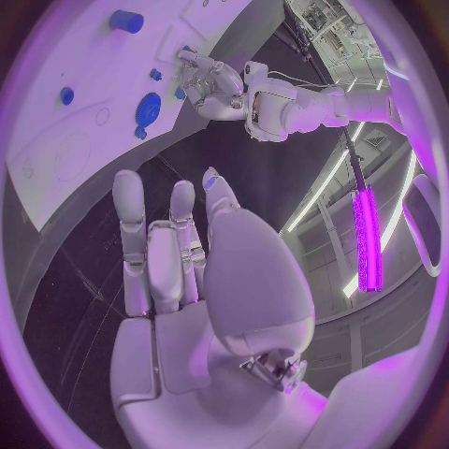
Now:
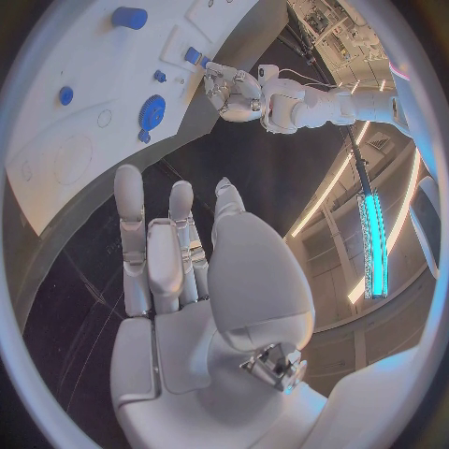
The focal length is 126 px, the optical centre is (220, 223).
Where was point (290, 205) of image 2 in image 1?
[285, 200]
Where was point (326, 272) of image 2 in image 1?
[322, 267]
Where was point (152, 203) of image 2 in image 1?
[148, 198]
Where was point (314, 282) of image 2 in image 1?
[310, 276]
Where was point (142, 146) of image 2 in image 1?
[138, 142]
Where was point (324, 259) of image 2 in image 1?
[319, 254]
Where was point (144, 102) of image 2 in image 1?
[140, 100]
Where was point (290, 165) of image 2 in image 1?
[285, 160]
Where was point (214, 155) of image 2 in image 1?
[210, 151]
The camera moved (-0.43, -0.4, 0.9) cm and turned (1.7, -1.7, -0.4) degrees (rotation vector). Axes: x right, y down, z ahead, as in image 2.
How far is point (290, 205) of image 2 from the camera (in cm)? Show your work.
Match in image 1: (285, 200)
Lens distortion: too large to triangulate
Depth ≈ 113.8 cm
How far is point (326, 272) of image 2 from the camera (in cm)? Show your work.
Match in image 1: (322, 267)
Lens distortion: too large to triangulate
Depth ≈ 204.5 cm
